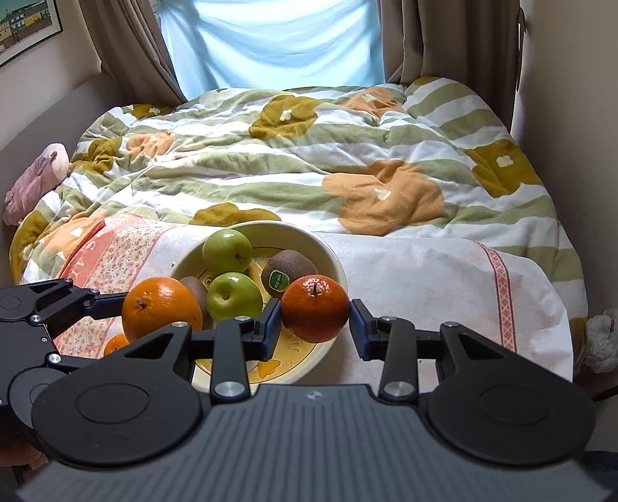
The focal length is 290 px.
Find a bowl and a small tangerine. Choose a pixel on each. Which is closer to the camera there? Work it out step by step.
Bowl: at (336, 267), depth ~ 27.3 cm
Small tangerine: at (315, 309), depth ~ 12.6 cm
Comparison: 12.6 < 27.3
Closer to the camera: small tangerine
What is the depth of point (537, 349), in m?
0.20
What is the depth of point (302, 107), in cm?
87.8
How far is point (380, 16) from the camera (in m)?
0.88
